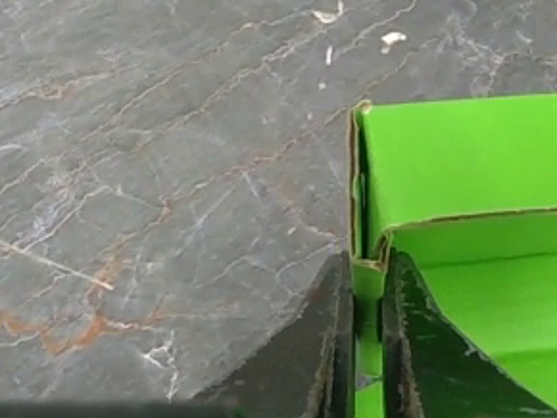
Distance of the surface at (x=315, y=108) relative to the surface at (x=515, y=43) in mm?
74
How far off is the surface at (x=315, y=108) from whoever took this picture in mm?
241
The surface at (x=217, y=236) from the surface at (x=60, y=123), distance in mm?
65
Depth reading at the surface at (x=515, y=43) in mm?
249
